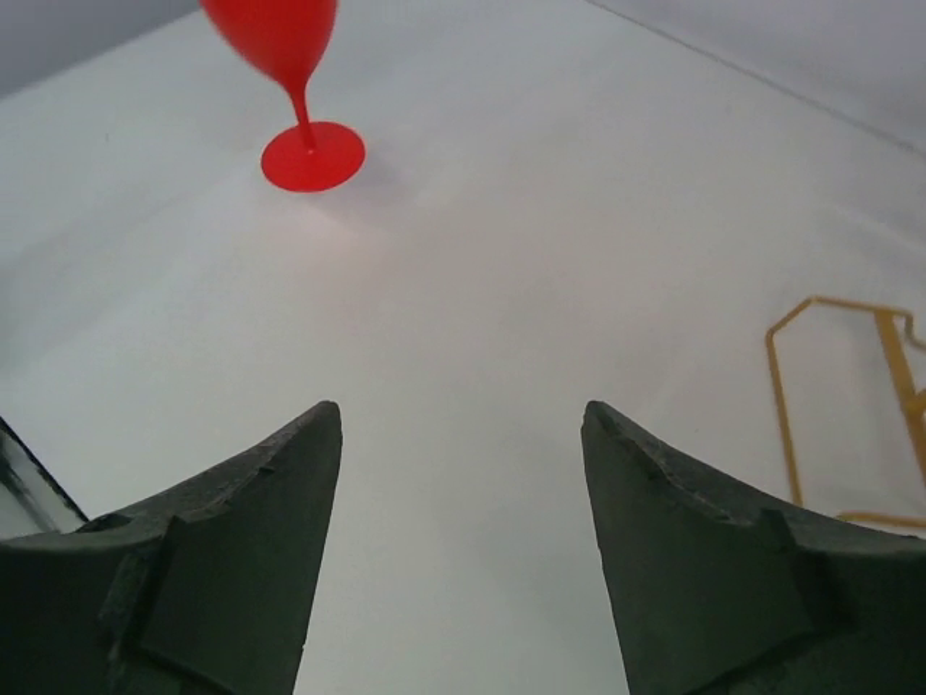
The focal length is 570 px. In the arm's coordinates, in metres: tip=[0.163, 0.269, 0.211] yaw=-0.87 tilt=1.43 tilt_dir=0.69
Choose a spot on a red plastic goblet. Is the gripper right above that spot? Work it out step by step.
Red plastic goblet: at (281, 36)
Where the gripper would land: (441, 561)
Gap right in the picture: about -0.108 m
Gap up in the picture: about 0.280 m
Picture right, in the arm's axes = (cos(yaw), sin(yaw)) = (cos(-0.87), sin(-0.87)) = (0.645, -0.764)
Picture up, in the arm's axes = (-sin(yaw), cos(yaw)) = (0.764, 0.645)
Move = gap right * picture right + gap up * picture up = -0.108 * (0.645, -0.764) + 0.280 * (0.764, 0.645) = (0.144, 0.263) m
Target = tip + move = (0.163, 0.269) + (0.144, 0.263) = (0.307, 0.532) m
Distance to move = sqrt(0.144^2 + 0.263^2) = 0.300 m
Lined up (within 0.02 m)? 0.300 >= 0.02, so no
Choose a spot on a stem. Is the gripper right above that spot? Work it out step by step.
Stem: at (297, 94)
Where the gripper would land: (441, 561)
Gap right in the picture: about -0.112 m
Gap up in the picture: about 0.306 m
Picture right, in the arm's axes = (cos(yaw), sin(yaw)) = (cos(-0.87), sin(-0.87)) = (0.645, -0.764)
Picture up, in the arm's axes = (-sin(yaw), cos(yaw)) = (0.764, 0.645)
Move = gap right * picture right + gap up * picture up = -0.112 * (0.645, -0.764) + 0.306 * (0.764, 0.645) = (0.162, 0.283) m
Target = tip + move = (0.163, 0.269) + (0.162, 0.283) = (0.325, 0.552) m
Distance to move = sqrt(0.162^2 + 0.283^2) = 0.326 m
Lined up (within 0.02 m)? 0.326 >= 0.02, so no
